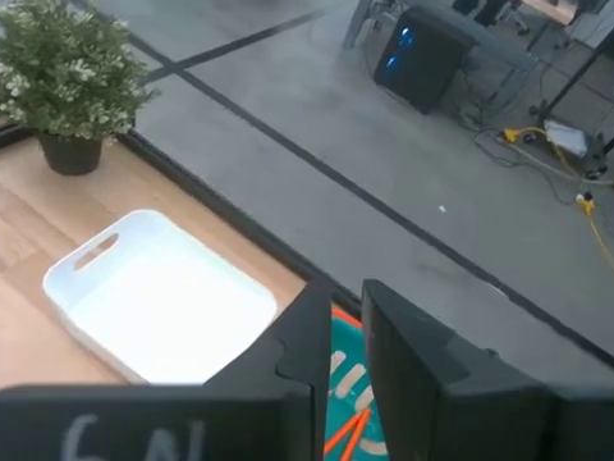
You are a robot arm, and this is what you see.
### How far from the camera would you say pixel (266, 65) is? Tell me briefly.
The distance from the camera to pixel (266, 65) is 261.3 centimeters.

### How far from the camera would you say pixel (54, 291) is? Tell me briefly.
The distance from the camera to pixel (54, 291) is 39.0 centimeters.

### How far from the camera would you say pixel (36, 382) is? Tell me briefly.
The distance from the camera to pixel (36, 382) is 40.0 centimeters.

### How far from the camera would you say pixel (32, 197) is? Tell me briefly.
The distance from the camera to pixel (32, 197) is 52.1 centimeters.

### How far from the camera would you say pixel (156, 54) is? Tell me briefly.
The distance from the camera to pixel (156, 54) is 232.6 centimeters.

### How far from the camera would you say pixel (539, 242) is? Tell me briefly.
The distance from the camera to pixel (539, 242) is 235.9 centimeters.

